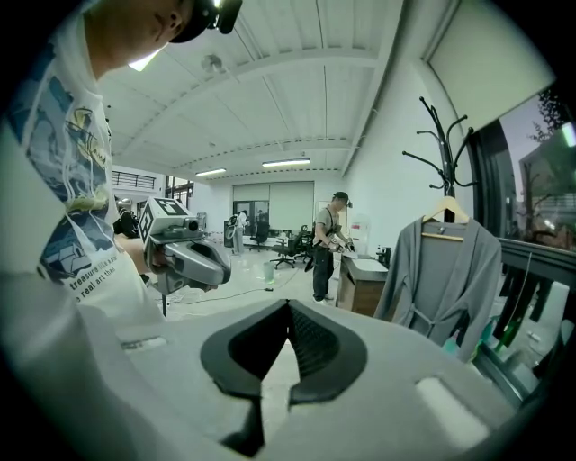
Query: From the camera, how far is the surface at (214, 217) (metres)?
Result: 5.02 meters.
Query: From the camera, how far is the surface at (292, 161) (metres)?
Result: 3.08 meters.
Query: From the camera, how far is the surface at (406, 249) (metres)?
Result: 0.50 meters.
